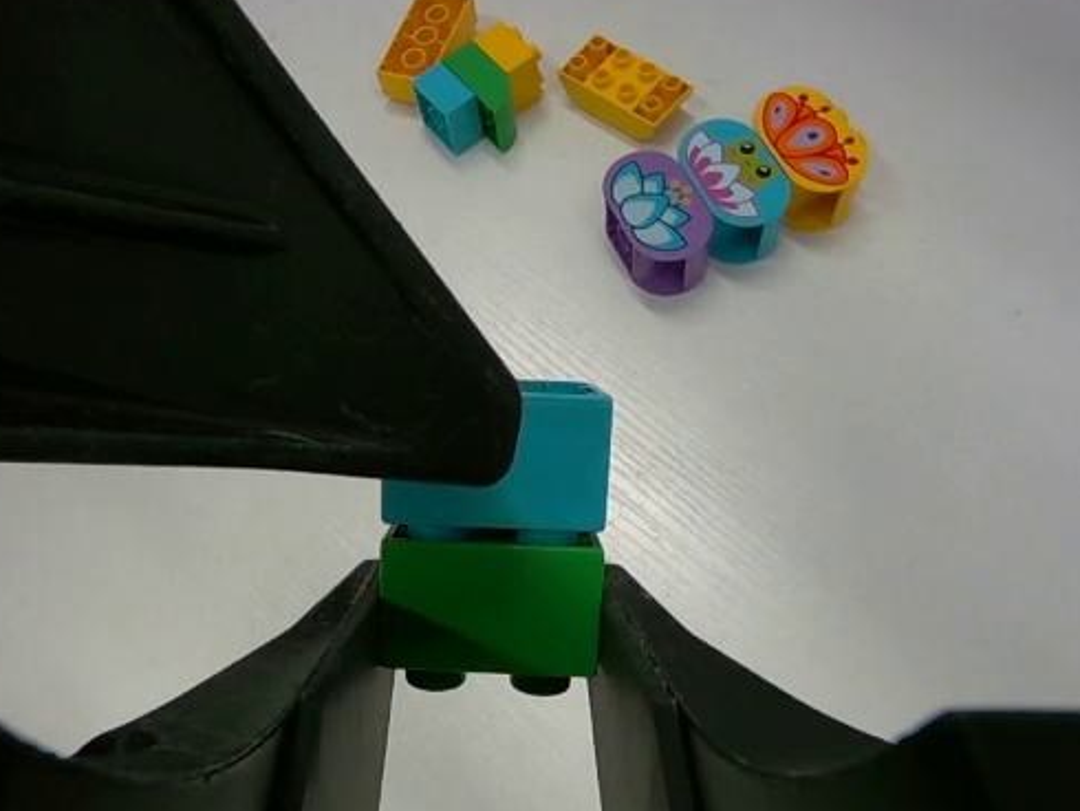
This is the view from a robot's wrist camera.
1. A curtain is raised over the photo from its bottom edge. Which of the green brick at <468, 604> or the purple brick at <660, 225> gets covered first?
The green brick
2. To drag the purple brick at <660, 225> away from the green brick at <468, 604>, should I pull it rightward in the picture?
Yes
3. Moving the purple brick at <660, 225> and the green brick at <468, 604> only sideways so that one eclipses the other as seen from the camera, which does the eclipsing, the purple brick at <660, 225> or the green brick at <468, 604>?
The green brick
4. Would it be accurate to say the purple brick at <660, 225> is farther from the camera than the green brick at <468, 604>?
Yes
5. Tapping the purple brick at <660, 225> on its left side as the camera sees it: will that move the purple brick at <660, 225> away from the green brick at <468, 604>?
Yes
